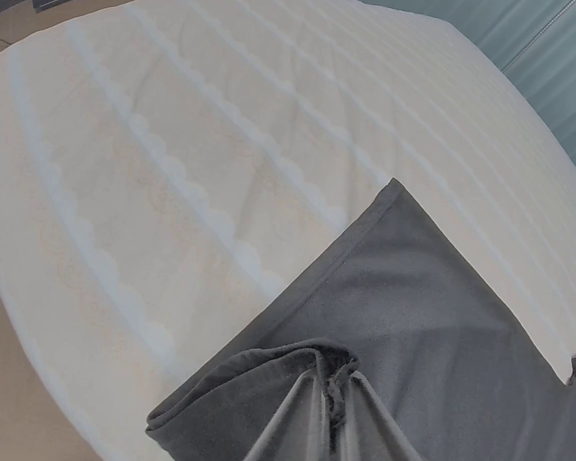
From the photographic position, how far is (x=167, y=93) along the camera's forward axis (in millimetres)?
221

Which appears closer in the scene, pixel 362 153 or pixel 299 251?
pixel 299 251

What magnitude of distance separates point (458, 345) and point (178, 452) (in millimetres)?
223

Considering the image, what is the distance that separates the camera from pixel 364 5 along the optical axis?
1.681ft

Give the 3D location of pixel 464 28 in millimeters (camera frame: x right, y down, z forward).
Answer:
(878, -1093, 978)

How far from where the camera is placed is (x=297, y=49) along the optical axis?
0.309 meters

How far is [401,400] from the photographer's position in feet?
0.514

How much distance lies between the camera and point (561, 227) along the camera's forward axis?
0.364 meters

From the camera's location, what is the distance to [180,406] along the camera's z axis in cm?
12.1

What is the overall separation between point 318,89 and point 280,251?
0.204 m

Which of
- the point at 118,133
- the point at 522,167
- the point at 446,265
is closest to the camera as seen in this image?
the point at 118,133

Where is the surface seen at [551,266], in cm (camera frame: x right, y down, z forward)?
(42.8, 5.7, 29.5)

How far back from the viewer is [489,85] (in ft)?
1.888

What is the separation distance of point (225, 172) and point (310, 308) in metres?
0.120

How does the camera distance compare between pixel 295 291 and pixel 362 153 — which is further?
pixel 362 153

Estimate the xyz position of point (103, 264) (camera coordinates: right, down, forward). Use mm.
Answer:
(-119, 20, 153)

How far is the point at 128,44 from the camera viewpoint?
0.764 feet

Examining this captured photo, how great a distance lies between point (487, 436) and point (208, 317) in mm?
265

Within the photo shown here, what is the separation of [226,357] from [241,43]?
1.080ft

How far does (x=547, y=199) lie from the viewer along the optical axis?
0.390 m

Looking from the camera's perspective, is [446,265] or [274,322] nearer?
[274,322]

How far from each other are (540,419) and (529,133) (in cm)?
74.4

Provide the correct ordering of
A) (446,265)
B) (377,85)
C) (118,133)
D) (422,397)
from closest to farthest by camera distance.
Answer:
1. (422,397)
2. (118,133)
3. (446,265)
4. (377,85)
